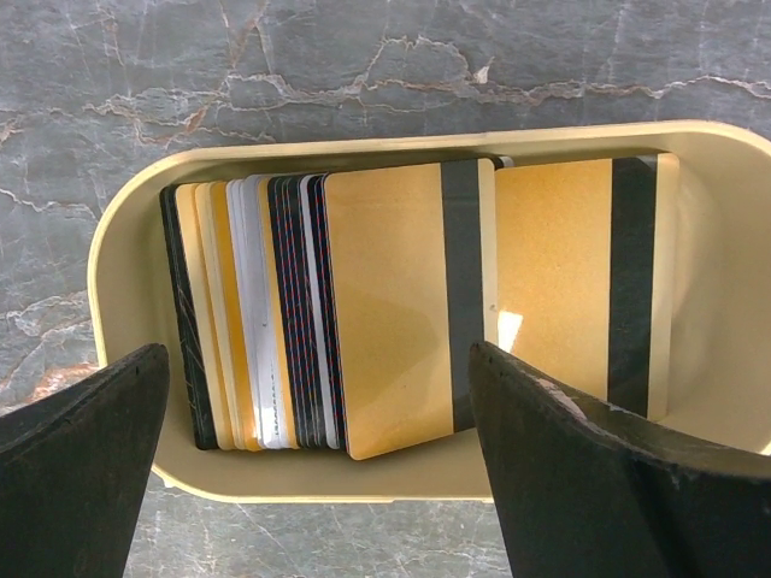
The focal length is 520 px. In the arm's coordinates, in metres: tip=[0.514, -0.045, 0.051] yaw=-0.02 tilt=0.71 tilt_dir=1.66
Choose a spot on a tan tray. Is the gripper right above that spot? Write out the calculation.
Tan tray: at (748, 205)
Going straight down, the gripper lands at: (318, 348)
Offset right in the picture ≈ 0.115 m
Offset up in the picture ≈ 0.042 m
Picture right, in the arm's axes = (cos(yaw), sin(yaw)) = (cos(-0.02), sin(-0.02)) = (1.000, -0.020)
Picture up, in the arm's axes = (-sin(yaw), cos(yaw)) = (0.020, 1.000)
Move = offset right × picture right + offset up × picture up = 0.115 × (1.000, -0.020) + 0.042 × (0.020, 1.000) = (0.116, 0.040) m
New position = tip + move = (0.514, -0.045) + (0.116, 0.040) = (0.630, -0.005) m
Length of the move = √(0.116² + 0.040²) = 0.123 m
Lined up (within 0.02 m)? 0.123 ≥ 0.02, so no
